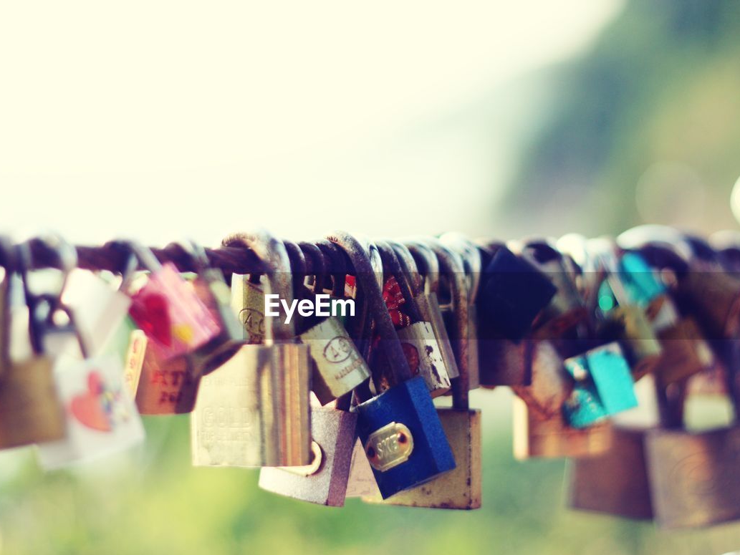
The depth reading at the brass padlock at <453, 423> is 52.5 centimetres.
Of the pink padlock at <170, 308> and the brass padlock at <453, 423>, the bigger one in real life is the brass padlock.
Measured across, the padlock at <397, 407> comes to 2.6 centimetres.
